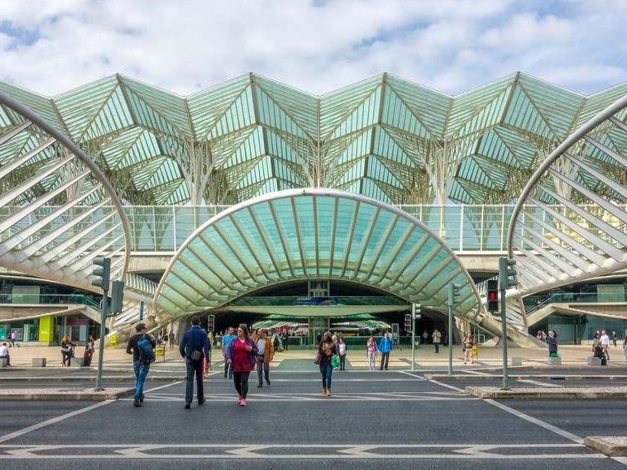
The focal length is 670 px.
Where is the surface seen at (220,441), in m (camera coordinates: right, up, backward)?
(-1.26, -2.80, -9.09)

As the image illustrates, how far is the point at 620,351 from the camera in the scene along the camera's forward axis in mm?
46070

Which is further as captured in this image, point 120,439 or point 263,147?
point 263,147

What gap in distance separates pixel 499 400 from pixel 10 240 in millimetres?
18408

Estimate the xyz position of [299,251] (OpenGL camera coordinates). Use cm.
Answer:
(-86, -98, -4052)

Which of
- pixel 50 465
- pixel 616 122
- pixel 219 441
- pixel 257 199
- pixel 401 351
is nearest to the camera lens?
pixel 50 465

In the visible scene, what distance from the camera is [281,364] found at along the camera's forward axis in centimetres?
3166

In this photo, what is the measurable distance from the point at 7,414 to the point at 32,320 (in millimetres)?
51993

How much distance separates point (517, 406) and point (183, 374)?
43.0 feet

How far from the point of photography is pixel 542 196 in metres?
72.9

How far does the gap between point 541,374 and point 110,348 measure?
34816mm

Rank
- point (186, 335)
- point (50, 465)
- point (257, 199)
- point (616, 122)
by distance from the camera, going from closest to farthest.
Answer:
point (50, 465) < point (186, 335) < point (616, 122) < point (257, 199)

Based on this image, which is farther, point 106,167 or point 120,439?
point 106,167

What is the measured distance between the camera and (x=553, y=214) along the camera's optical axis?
27.6 m

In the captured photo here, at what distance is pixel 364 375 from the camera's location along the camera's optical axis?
956 inches

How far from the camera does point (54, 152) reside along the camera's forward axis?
199 feet

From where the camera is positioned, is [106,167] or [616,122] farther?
[106,167]

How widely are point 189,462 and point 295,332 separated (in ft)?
172

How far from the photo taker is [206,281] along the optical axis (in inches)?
1637

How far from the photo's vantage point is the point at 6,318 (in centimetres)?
5871

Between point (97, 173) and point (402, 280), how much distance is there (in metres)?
22.5

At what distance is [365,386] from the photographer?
1875 centimetres

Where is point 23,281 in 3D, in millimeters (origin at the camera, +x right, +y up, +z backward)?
(-30478, -4870, -70193)
